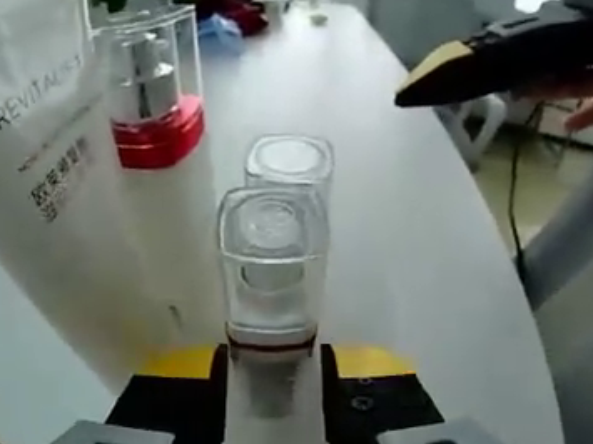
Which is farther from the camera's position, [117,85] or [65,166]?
[117,85]

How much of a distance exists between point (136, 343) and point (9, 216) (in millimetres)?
64

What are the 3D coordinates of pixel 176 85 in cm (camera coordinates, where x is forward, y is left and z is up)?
(10.8, 4.0, 4.6)

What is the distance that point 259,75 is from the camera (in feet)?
1.747

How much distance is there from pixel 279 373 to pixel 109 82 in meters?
0.159

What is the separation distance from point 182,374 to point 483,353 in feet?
0.600

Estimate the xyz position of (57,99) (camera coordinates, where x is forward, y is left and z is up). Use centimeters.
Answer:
(5.7, 4.9, 2.5)

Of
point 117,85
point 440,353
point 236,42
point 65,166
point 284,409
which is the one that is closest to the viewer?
point 65,166

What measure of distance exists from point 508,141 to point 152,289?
2374mm

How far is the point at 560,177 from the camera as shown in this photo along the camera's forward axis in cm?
170.7

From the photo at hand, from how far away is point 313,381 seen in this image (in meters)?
0.176

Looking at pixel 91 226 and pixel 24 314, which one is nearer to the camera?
pixel 91 226

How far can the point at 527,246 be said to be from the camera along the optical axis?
249 mm

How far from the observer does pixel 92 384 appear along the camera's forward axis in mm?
157

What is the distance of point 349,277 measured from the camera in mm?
234

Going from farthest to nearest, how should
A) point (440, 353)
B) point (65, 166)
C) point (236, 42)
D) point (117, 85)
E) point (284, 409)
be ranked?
point (236, 42)
point (440, 353)
point (284, 409)
point (117, 85)
point (65, 166)

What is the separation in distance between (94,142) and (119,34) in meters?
0.039

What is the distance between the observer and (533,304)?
0.223 metres

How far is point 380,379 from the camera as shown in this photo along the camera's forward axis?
87 millimetres

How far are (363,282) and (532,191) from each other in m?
1.821

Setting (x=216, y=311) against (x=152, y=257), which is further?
(x=216, y=311)

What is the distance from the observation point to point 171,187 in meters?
0.111

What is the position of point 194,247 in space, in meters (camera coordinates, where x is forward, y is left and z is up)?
(0.133, 0.039, -0.010)
